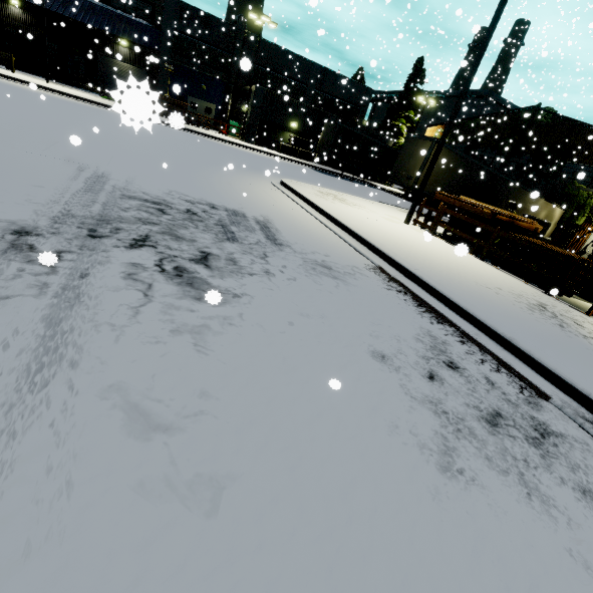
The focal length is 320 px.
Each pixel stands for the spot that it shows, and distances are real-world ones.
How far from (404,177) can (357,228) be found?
12.1 m

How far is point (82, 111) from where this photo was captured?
59.9 feet

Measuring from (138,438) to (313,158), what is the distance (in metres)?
36.1

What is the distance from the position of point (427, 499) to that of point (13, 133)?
41.3ft

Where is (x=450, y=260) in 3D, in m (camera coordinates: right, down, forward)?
(4.58, -1.07, 9.49)

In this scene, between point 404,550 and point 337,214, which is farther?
point 337,214

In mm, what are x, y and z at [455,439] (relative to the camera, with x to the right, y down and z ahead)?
(1554, 1405, 3079)

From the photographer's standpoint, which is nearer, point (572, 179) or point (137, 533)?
point (137, 533)

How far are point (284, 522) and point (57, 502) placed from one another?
1.29 metres

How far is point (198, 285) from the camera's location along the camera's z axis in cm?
438

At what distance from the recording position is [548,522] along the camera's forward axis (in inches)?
99.2

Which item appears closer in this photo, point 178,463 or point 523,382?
point 178,463

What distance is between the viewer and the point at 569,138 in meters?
25.0

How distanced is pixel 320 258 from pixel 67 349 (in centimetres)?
506

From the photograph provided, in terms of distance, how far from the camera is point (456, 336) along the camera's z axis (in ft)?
17.4

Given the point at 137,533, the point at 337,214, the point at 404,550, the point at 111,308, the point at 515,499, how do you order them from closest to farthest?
the point at 137,533 → the point at 404,550 → the point at 515,499 → the point at 111,308 → the point at 337,214

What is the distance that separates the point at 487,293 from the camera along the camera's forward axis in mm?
7338

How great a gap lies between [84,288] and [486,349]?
5.66 meters

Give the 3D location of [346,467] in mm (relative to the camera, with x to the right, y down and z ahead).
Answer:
(396, 1338, 2480)

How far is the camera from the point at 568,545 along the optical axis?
238cm

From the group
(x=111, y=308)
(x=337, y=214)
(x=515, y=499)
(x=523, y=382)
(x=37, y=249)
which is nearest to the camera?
(x=515, y=499)

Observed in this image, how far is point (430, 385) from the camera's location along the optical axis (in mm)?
3807

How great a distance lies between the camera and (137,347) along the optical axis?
3.02 m
